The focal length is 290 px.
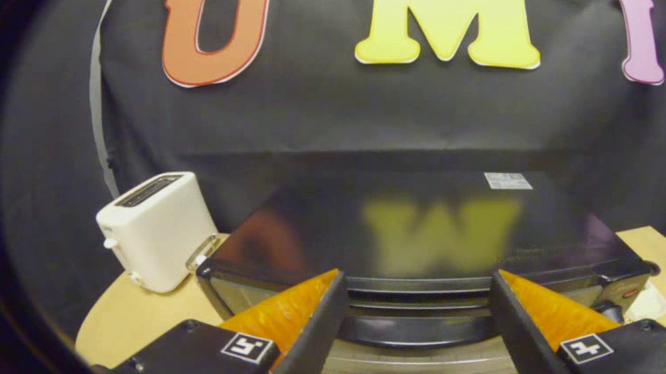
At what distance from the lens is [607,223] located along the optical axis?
436mm

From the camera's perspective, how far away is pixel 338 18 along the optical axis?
0.431 meters

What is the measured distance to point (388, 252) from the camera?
0.188m

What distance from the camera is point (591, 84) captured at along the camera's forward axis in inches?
13.63

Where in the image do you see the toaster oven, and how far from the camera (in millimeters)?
[423,234], 202 millimeters

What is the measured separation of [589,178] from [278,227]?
600 mm

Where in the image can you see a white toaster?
(156,231)

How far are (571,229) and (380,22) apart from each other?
0.470m

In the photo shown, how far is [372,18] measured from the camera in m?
0.420

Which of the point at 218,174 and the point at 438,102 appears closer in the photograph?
the point at 438,102

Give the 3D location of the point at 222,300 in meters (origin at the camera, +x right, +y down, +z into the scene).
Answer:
(-0.093, 0.098, 0.192)

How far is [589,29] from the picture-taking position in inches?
11.91

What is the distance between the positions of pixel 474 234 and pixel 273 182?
425mm

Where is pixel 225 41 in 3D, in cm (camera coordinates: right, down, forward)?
(-24.9, -31.8, 47.8)

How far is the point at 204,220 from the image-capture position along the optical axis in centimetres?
51.2

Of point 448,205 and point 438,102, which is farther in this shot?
point 438,102

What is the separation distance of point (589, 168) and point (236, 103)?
736mm

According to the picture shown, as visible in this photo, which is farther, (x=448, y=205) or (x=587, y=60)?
(x=587, y=60)

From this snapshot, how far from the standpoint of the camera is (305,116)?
498 millimetres
